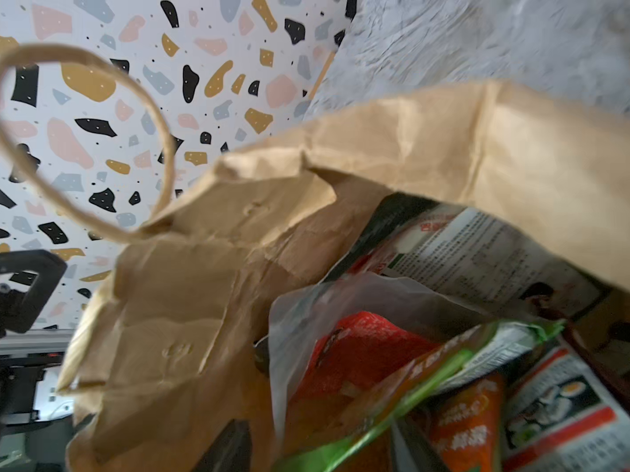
From the hand camera, give the bag at x=292, y=207's vertical offset from the gripper centerline. [mm] Answer: 58 mm up
Question for the scene: gripper goes 62 mm ahead in its facing direction — is the bag at x=292, y=207 still beyond it? Answer yes or no. Answer: No
Tell me the sideways offset of the bag at x=292, y=207 relative to the end effector. [mm] Answer: 10 mm to the left
